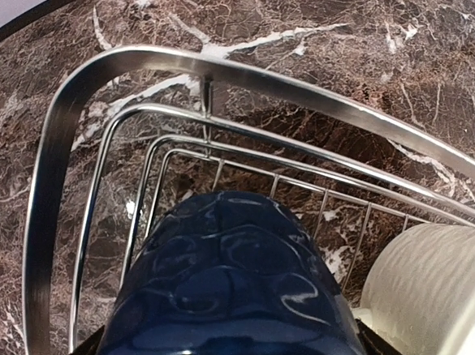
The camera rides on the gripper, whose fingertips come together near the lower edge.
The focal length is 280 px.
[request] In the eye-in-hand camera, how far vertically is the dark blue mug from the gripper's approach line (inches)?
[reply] up by 1.7
